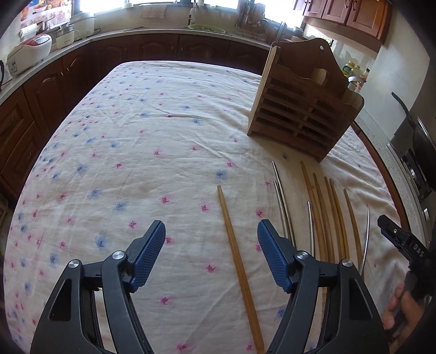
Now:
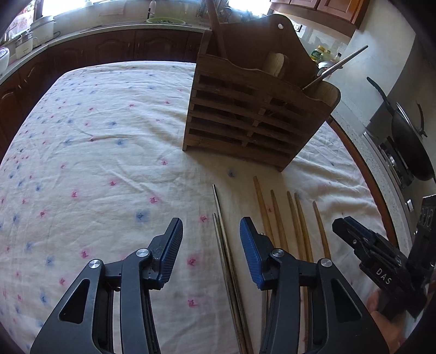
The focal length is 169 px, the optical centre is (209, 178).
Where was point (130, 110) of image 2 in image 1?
[199, 100]
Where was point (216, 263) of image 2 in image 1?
[278, 217]
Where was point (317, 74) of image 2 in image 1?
[348, 86]
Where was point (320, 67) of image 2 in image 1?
[350, 80]
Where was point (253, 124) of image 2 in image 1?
[303, 118]
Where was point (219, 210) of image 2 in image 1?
[278, 179]
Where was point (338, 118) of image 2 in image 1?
[365, 129]
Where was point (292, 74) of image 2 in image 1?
[330, 85]
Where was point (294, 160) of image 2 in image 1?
[329, 155]
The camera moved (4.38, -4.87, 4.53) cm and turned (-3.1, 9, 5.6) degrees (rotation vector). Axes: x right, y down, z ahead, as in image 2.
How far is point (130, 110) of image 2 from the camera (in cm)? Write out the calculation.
Same point in image 1: (199, 100)
Lens distortion: too large to triangulate
Estimated depth ≈ 21.8 cm
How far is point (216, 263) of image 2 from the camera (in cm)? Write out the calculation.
Same point in image 1: (278, 217)
Lens distortion: too large to triangulate
Estimated depth ≈ 13.5 cm
